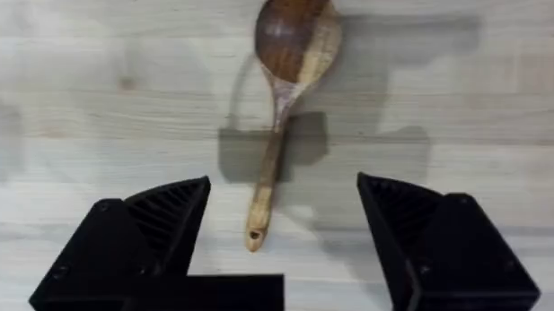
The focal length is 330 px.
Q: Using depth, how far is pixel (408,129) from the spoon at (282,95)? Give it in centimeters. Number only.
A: 11.7
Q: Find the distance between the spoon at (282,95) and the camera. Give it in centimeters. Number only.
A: 28.6
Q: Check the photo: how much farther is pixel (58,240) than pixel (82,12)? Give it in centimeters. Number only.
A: 6.3
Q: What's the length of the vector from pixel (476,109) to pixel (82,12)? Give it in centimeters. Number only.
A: 35.1
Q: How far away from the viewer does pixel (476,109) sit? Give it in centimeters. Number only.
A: 28.4
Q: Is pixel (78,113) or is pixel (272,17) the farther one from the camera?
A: pixel (78,113)
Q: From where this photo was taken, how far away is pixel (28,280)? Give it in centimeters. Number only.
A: 36.2
